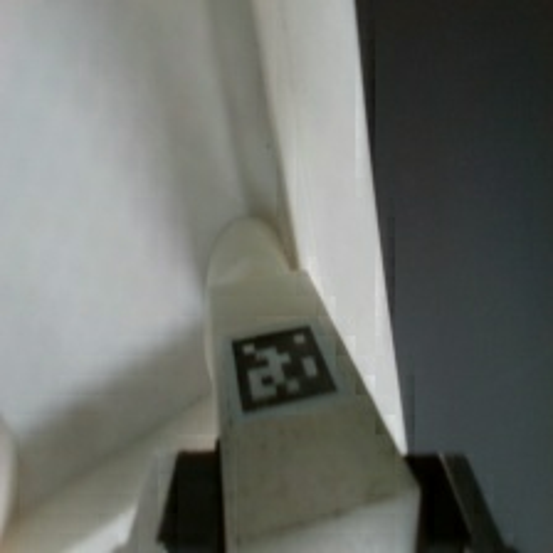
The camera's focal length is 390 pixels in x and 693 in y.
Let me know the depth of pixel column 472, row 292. roughly 17.2 centimeters
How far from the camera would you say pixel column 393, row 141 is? roughly 15.2 centimeters
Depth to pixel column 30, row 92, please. roughly 12.8 centimeters
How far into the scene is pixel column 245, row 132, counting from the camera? roughly 14.0 centimeters
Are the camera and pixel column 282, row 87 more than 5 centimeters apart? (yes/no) yes
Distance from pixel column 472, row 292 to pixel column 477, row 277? roughly 0.4 centimeters
